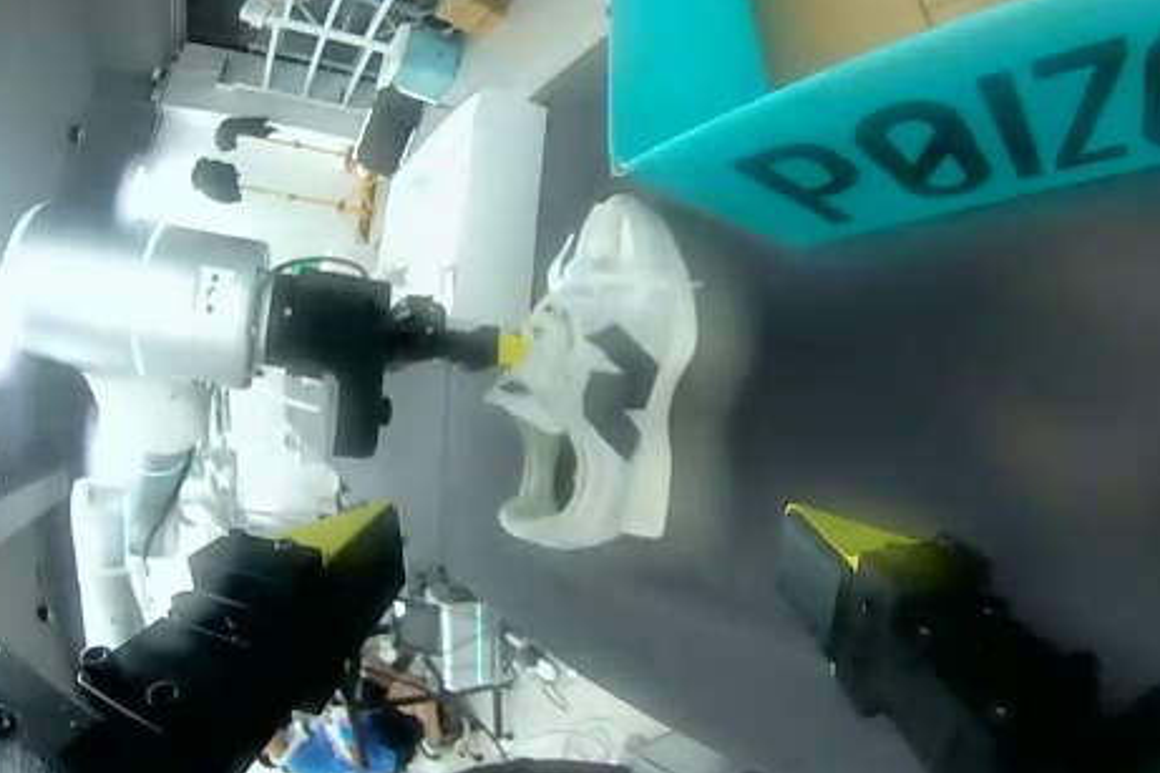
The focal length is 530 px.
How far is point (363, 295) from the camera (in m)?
0.304
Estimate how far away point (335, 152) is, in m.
4.440
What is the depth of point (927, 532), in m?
0.240
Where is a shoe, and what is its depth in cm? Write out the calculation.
Position in the image: (610, 328)
Opposite edges: (562, 546), (623, 194)
Size in pixels = sqrt((623 - 562)^2 + (546 - 194)^2) = 357 px
Actual size ≈ 27.8 cm
Distance = focal length * actual size / size in pixels = 530 * 27.8 / 357 = 41.3 cm
